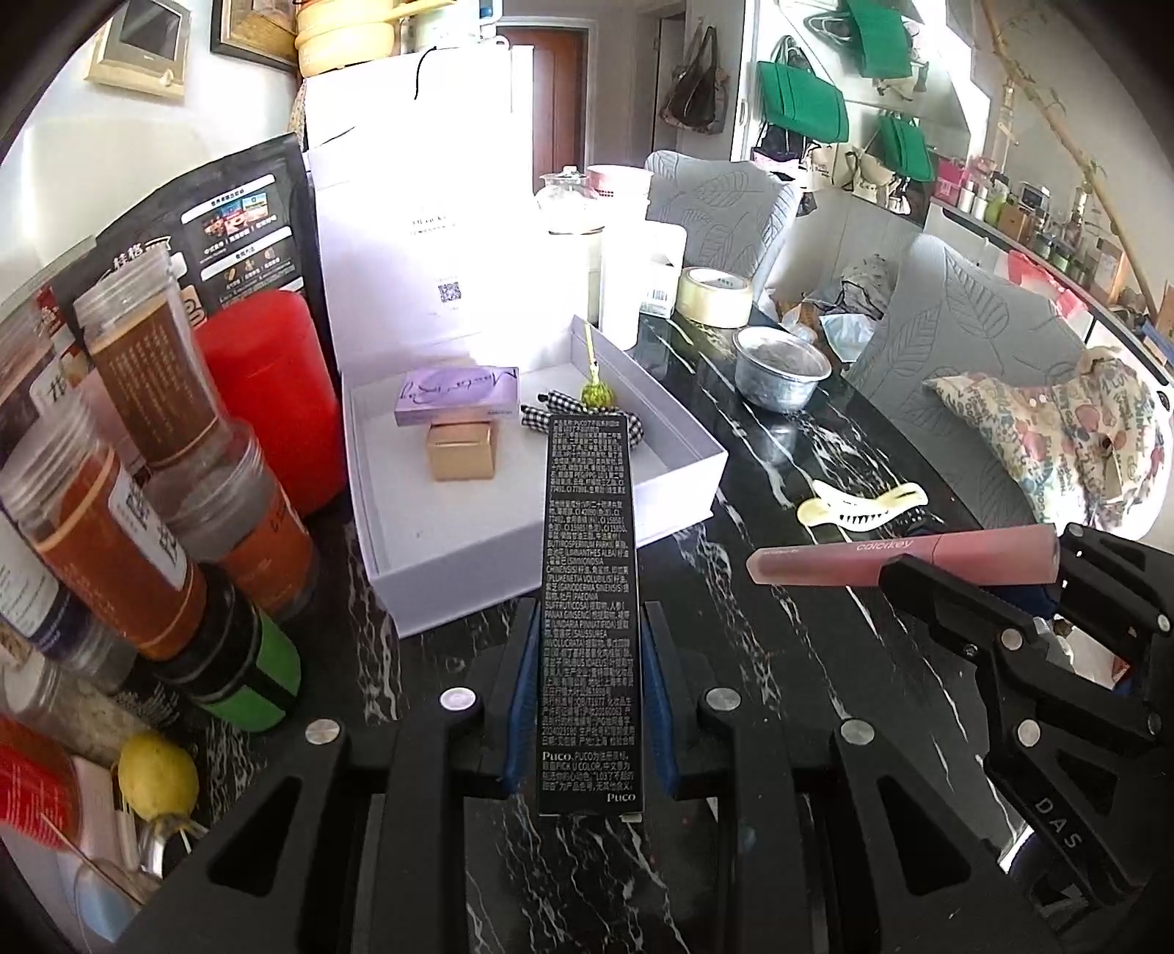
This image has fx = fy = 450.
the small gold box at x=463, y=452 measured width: 0.047 m.
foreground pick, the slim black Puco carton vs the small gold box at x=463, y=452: The slim black Puco carton.
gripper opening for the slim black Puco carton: 0.025 m.
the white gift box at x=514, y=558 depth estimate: 0.238 m.
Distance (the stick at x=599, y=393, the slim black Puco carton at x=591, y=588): 0.268 m.
